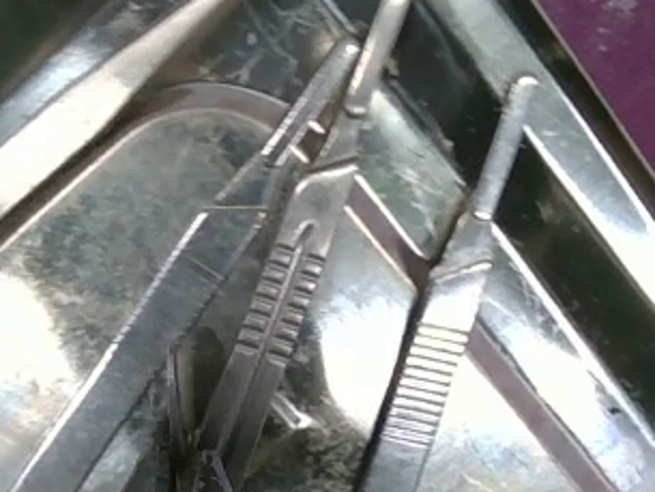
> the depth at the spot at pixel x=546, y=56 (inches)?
Somewhere near 5.5 in.
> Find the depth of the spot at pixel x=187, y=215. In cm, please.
About 13.9 cm from the camera.
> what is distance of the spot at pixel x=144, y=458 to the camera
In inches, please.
The depth is 5.3 in.
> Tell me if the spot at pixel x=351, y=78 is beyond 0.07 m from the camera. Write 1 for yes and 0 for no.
1
